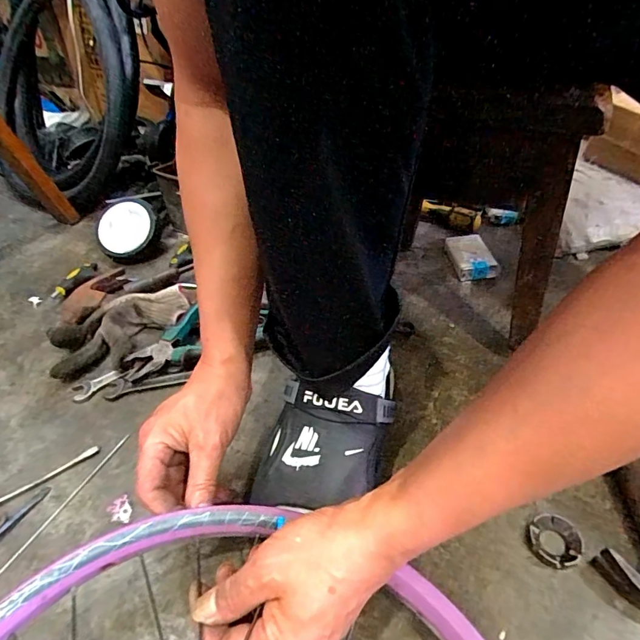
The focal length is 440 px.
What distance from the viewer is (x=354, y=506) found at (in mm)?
275

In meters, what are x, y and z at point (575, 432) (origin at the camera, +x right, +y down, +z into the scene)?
(0.122, 0.054, 0.212)

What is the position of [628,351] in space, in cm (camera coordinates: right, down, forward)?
(14.1, 1.5, 20.1)

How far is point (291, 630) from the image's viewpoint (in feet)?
0.817

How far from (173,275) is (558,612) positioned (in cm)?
61.0

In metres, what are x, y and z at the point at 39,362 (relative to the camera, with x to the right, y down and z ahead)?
(-0.370, 0.056, 0.581)

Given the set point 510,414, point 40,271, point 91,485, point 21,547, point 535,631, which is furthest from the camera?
point 40,271

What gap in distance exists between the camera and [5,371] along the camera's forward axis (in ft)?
1.885

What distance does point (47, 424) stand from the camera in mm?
502

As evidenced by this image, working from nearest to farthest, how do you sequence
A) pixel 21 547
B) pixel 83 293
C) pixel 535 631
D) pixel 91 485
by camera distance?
1. pixel 535 631
2. pixel 21 547
3. pixel 91 485
4. pixel 83 293

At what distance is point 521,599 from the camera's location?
34.4cm

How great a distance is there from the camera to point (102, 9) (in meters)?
0.731

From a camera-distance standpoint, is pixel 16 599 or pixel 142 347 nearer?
pixel 16 599

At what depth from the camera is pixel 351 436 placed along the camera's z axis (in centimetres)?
37.0

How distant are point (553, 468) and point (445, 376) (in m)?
0.297

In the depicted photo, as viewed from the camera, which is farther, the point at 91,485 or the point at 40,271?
the point at 40,271

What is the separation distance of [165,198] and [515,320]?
61.8cm

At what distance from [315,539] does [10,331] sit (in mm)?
593

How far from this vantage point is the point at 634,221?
63.9cm

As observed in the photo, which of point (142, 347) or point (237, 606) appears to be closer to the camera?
point (237, 606)

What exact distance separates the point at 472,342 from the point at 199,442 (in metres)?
0.359

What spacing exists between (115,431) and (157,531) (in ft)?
0.650

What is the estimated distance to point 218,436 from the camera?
35.6cm
